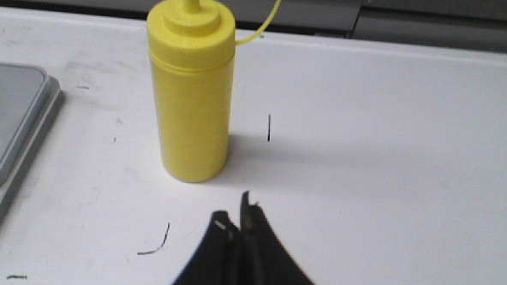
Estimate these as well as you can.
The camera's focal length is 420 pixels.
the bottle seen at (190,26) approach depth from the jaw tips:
0.174 metres.
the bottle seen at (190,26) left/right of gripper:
Left.
